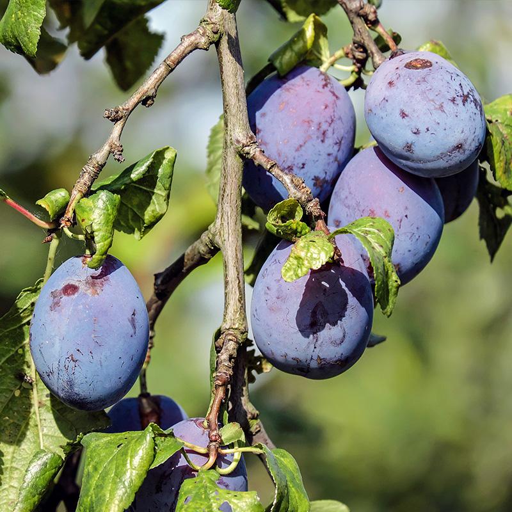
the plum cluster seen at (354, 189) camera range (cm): 39.7
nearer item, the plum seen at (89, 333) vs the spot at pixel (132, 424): plum seen at (89, 333)
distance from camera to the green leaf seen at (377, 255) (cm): 34.5
